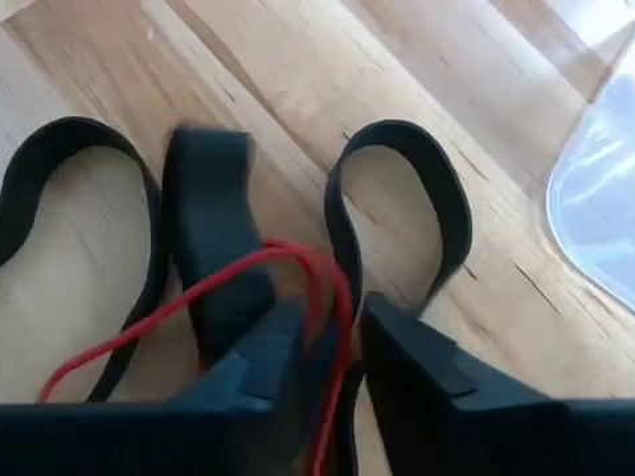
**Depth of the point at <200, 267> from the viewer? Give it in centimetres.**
About 10.6 centimetres

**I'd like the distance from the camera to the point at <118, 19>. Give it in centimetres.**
About 12.9 centimetres

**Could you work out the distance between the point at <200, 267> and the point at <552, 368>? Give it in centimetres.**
About 10.6 centimetres

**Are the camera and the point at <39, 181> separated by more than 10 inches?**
No

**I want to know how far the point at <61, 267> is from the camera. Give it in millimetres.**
About 112 millimetres

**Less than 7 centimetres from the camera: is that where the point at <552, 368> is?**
No

